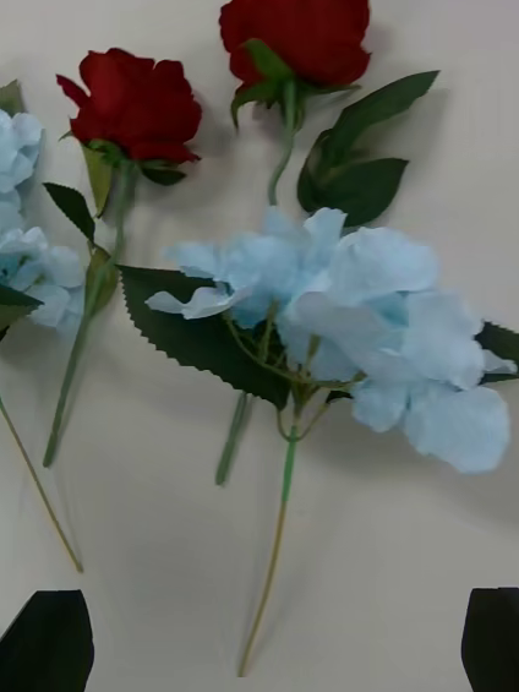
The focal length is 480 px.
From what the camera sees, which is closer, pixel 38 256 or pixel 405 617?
pixel 405 617

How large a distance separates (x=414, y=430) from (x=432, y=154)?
0.552ft

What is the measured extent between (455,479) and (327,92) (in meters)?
0.242

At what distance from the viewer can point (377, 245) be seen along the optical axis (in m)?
0.209

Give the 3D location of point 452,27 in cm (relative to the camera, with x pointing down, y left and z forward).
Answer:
(-18.0, -10.9, 27.5)

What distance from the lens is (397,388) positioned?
0.185 m

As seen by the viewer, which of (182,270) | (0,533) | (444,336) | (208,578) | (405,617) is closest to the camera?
(444,336)

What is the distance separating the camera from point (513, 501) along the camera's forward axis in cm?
24.3

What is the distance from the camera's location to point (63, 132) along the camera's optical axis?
41.3 cm

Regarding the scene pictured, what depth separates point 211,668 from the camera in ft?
1.034

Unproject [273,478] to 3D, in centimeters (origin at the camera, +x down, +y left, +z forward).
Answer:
(8.5, -0.9, 30.5)

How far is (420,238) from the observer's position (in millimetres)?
274

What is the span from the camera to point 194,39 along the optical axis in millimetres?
356

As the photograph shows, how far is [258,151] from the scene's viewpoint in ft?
1.068

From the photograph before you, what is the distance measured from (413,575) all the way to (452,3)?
323 millimetres

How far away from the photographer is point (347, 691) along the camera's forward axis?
27.4cm

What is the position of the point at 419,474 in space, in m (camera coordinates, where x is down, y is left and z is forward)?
(0.072, -0.089, 0.265)

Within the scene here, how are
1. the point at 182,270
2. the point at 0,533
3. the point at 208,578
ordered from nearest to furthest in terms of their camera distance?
the point at 182,270
the point at 208,578
the point at 0,533

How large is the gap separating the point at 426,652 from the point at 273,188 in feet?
0.939

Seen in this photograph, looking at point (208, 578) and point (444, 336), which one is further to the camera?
point (208, 578)

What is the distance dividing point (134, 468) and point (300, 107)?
0.269 metres

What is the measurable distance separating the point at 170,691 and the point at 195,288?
0.291 meters

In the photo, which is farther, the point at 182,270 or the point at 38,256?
the point at 38,256
